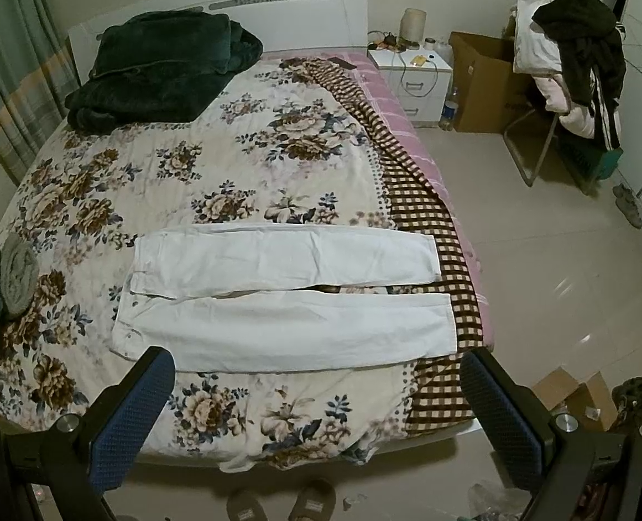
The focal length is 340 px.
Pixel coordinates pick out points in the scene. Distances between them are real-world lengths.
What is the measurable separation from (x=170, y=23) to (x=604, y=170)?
2.795 m

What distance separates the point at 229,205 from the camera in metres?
0.983

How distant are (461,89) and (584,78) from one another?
0.819 m

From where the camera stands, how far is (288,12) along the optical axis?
4.918 feet

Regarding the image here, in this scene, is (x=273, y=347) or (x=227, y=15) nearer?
(x=273, y=347)

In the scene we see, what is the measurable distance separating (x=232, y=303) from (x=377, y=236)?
0.412 m

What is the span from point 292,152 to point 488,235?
107.2cm

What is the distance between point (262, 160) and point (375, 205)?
415 mm

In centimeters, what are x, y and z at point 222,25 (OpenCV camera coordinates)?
(-49.5, -117.4, 135.9)

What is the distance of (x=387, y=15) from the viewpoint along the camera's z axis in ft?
5.347

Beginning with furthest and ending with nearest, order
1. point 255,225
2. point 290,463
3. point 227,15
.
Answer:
point 227,15 > point 255,225 > point 290,463

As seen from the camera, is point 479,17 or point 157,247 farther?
point 479,17

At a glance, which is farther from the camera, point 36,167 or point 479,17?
point 479,17

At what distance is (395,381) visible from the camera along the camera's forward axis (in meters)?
0.721

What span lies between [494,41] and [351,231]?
199.7cm

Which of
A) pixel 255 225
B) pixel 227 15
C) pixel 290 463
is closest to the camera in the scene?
pixel 290 463

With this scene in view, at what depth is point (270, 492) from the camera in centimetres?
93.6

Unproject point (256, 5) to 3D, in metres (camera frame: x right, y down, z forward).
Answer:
(-0.347, -1.374, 1.439)

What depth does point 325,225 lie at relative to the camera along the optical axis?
3.027 feet

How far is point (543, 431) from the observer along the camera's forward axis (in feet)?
0.236

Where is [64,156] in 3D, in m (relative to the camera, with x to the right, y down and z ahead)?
(-1.142, -0.454, 1.146)

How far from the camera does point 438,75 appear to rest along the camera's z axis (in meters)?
1.641

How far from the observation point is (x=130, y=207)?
0.982m
